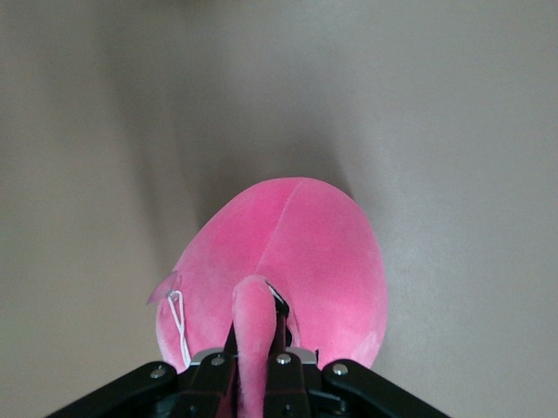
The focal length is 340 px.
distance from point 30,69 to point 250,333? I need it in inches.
18.5 in
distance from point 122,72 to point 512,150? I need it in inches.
16.3 in
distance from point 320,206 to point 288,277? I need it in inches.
2.3 in
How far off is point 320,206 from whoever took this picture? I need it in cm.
21.5 cm
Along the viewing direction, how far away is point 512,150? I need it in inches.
11.9 in
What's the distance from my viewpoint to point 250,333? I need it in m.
0.128 m
